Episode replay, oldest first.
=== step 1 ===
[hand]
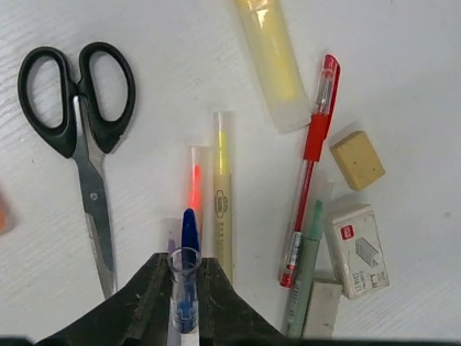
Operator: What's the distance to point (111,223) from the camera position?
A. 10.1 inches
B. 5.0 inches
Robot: A.
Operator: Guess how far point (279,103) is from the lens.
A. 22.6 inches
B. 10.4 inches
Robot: B.
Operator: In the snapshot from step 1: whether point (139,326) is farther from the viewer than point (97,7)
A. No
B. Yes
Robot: A.
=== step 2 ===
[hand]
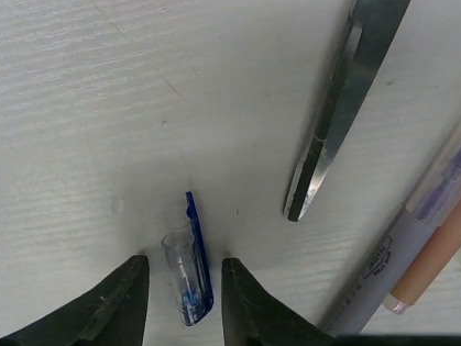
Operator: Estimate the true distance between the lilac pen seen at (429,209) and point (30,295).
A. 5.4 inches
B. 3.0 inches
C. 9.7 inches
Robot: A.
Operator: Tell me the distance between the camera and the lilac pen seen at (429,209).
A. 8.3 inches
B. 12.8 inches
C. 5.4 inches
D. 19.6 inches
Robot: C.
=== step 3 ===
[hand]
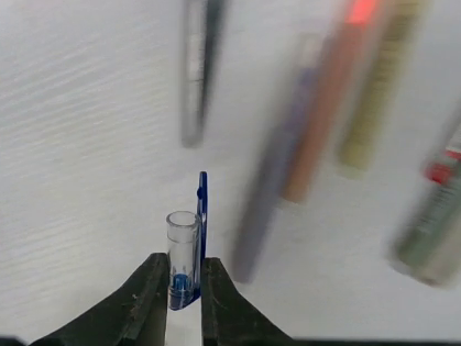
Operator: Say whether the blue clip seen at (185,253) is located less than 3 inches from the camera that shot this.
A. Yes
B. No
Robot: B.
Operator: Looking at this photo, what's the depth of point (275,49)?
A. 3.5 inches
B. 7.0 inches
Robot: B.
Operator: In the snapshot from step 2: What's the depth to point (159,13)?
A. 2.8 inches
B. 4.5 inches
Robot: B.
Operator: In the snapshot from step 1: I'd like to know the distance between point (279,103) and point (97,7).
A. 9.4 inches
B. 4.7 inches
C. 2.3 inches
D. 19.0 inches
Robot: B.
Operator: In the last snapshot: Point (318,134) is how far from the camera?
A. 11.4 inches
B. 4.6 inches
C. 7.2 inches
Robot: C.
